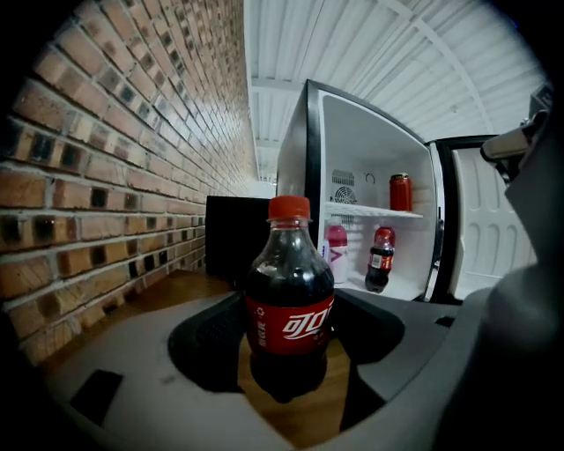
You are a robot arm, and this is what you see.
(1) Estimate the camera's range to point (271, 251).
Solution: 74 mm
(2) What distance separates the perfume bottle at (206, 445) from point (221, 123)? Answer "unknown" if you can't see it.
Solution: unknown
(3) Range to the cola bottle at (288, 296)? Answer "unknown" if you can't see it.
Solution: 60 mm
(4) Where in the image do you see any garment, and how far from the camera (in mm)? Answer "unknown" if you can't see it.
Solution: unknown
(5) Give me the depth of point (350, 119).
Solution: 217 mm
